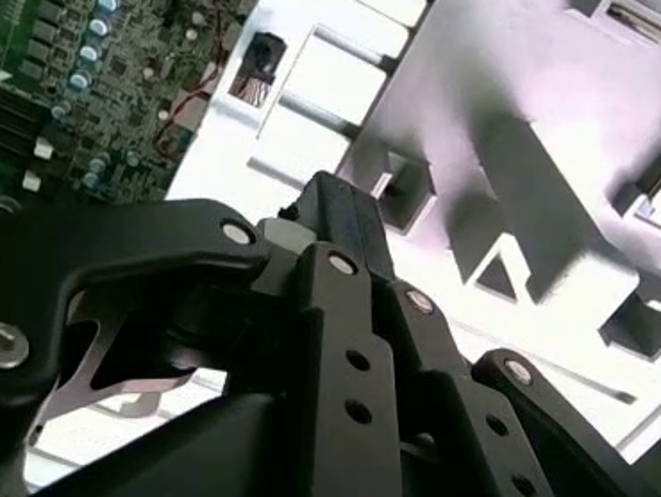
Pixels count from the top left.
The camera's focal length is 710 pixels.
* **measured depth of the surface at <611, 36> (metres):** 0.350
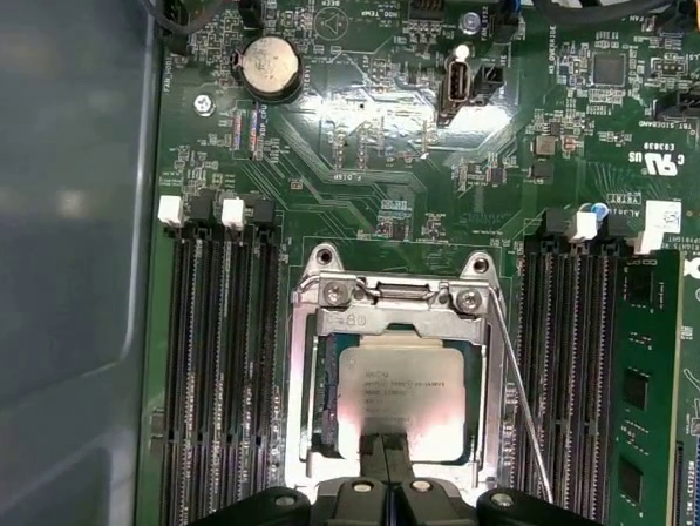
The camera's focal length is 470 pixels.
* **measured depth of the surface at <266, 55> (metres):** 0.163
